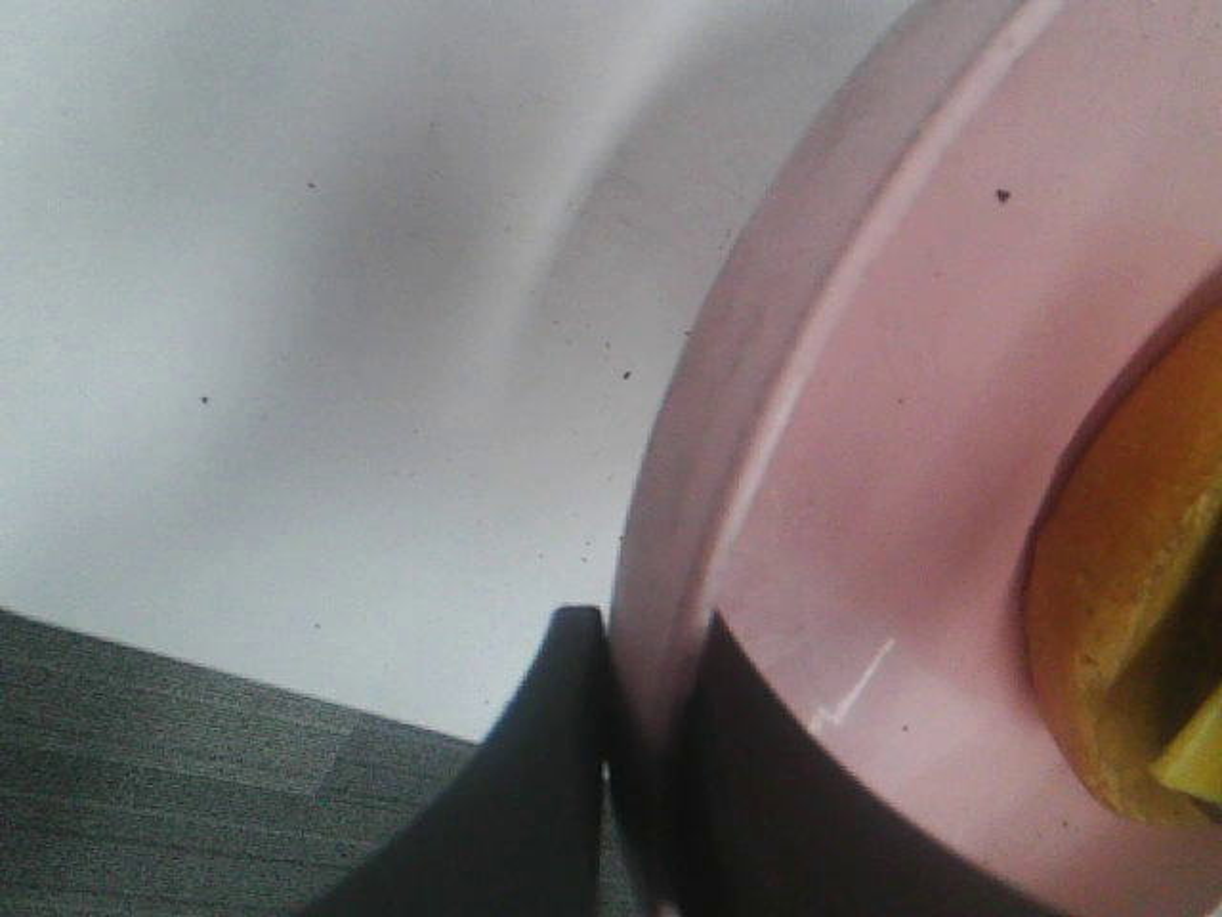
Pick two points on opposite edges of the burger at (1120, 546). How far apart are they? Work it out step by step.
Physical size ≈ 6.6 cm
Edge pixels: (1120, 396), (1120, 814)
Size in pixels = 814 − 396 = 418 px
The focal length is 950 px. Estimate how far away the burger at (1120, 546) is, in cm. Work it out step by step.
Depth = focal length × physical size ÷ size in pixels = 950 × 6.6 ÷ 418 = 15.0 cm
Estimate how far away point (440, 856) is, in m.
0.07
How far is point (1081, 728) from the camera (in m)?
0.15
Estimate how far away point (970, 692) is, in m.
0.15
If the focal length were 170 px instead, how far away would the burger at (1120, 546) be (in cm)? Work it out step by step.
Depth = focal length × physical size ÷ size in pixels = 170 × 6.6 ÷ 418 = 2.7 cm
